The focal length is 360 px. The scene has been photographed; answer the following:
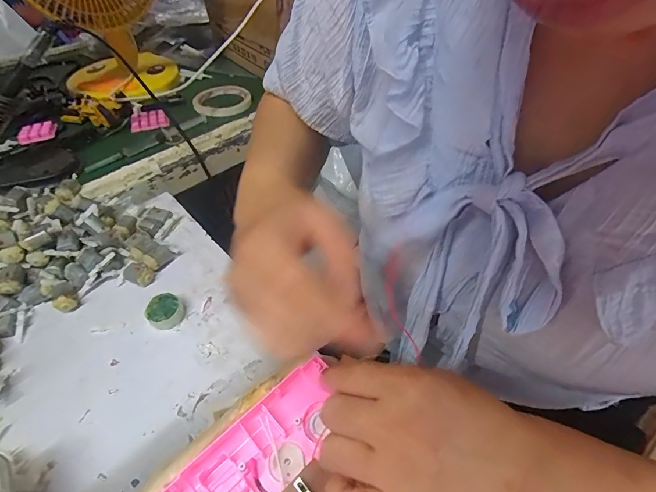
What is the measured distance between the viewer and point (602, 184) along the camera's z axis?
0.174 meters

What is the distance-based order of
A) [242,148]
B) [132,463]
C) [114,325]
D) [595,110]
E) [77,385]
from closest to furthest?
[595,110], [132,463], [77,385], [114,325], [242,148]

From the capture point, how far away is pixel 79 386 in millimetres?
316

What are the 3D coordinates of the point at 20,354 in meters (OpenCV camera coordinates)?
(-0.285, 0.100, 0.337)

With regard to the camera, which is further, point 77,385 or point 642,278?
point 77,385

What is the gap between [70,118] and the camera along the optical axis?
0.601 meters

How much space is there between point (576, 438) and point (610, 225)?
0.413ft

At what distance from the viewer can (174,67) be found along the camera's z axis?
2.345 ft

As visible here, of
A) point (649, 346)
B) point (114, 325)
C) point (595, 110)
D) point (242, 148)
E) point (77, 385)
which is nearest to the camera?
point (595, 110)

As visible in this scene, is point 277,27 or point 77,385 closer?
point 77,385

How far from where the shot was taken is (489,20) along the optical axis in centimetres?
17.6

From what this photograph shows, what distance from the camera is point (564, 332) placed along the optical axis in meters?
0.214

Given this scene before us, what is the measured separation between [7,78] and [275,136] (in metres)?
0.759

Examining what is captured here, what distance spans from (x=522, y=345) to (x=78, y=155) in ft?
1.975

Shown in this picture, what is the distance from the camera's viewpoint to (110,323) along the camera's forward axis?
359 millimetres

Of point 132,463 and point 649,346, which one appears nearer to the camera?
point 649,346

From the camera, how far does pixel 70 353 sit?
33.7 centimetres

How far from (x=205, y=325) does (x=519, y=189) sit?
0.296m

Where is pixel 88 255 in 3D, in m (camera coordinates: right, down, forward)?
(-0.253, 0.010, 0.386)

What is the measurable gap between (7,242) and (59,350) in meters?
0.146

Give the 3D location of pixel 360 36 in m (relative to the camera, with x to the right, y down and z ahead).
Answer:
(0.021, -0.137, 0.238)

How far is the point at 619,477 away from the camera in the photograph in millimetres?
196

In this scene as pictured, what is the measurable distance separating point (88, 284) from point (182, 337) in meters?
0.126
